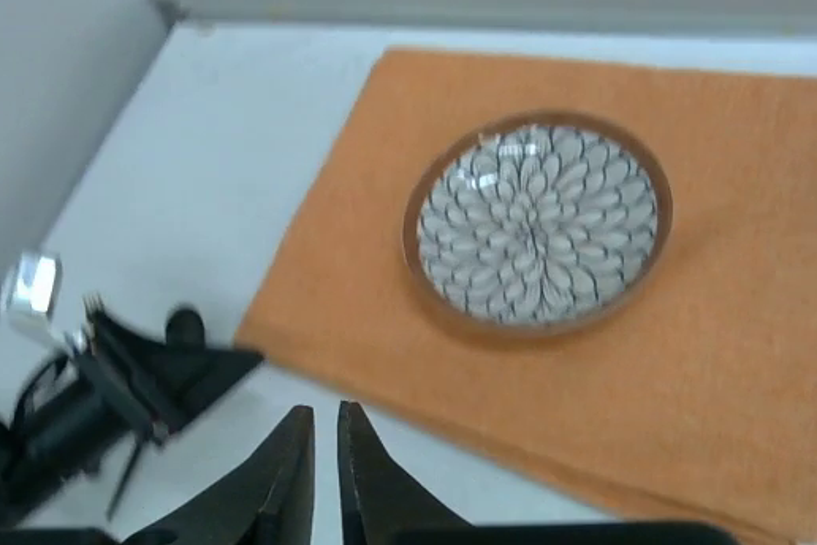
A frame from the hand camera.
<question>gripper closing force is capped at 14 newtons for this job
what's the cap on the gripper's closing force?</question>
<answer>the closing force is capped at 14 newtons.</answer>
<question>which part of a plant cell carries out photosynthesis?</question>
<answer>the chloroplast</answer>
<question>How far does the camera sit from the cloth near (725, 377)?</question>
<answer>16.5 inches</answer>
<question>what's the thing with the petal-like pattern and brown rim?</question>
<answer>a bowl or plate</answer>
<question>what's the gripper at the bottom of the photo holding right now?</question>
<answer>nothing, it's empty</answer>
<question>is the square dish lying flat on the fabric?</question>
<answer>the dish is round, not square</answer>
